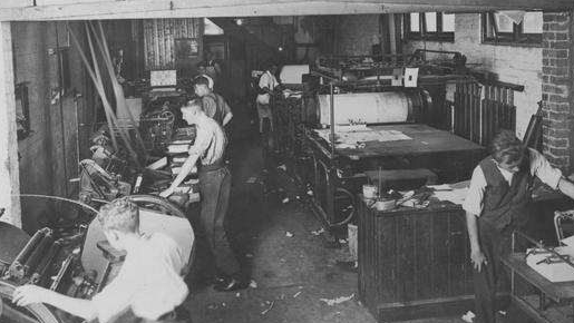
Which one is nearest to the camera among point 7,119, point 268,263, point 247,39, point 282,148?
point 7,119

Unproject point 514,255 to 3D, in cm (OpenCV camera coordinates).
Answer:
(167, 69, 483)

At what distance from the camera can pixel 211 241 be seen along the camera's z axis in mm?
7300

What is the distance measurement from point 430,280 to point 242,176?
7247 millimetres

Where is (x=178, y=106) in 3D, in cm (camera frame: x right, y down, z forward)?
(-203, -104, 1225)

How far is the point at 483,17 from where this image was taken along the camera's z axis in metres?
9.94

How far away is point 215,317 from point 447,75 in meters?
5.13

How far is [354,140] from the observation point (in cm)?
920

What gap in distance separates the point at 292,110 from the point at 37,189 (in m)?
4.39

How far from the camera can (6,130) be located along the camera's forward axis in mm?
6046

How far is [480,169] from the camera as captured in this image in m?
5.34

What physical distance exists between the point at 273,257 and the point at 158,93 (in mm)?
6789

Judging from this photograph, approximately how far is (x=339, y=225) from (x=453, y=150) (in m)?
1.78

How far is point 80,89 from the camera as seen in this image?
39.8ft

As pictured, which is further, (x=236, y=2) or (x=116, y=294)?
(x=236, y=2)

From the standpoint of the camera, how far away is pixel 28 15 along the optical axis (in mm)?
6095

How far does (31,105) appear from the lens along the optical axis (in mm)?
8490

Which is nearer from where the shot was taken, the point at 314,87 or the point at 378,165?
the point at 378,165

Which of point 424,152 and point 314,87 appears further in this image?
point 314,87

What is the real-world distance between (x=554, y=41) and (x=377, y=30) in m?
8.62

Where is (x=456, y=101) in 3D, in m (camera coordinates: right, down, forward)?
(2.82, -0.99, 10.86)

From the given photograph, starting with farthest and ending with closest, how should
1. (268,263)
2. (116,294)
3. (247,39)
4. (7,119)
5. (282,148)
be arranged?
(247,39)
(282,148)
(268,263)
(7,119)
(116,294)

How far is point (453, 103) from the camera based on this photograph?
1106 cm
